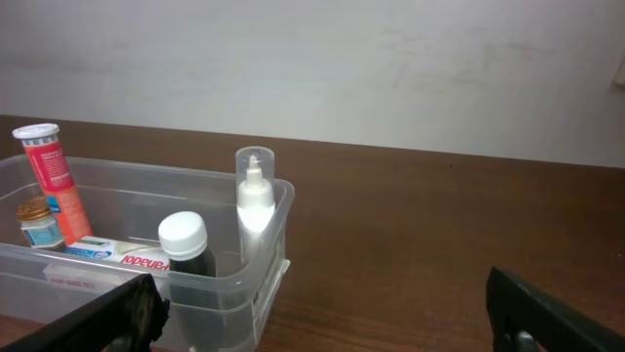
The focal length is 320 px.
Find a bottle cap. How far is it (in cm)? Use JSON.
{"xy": [183, 236], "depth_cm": 20.9}
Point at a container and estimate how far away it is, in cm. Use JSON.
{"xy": [133, 194], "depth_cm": 34.2}
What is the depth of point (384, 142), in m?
0.615
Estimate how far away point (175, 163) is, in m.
0.554
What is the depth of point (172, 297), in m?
0.209
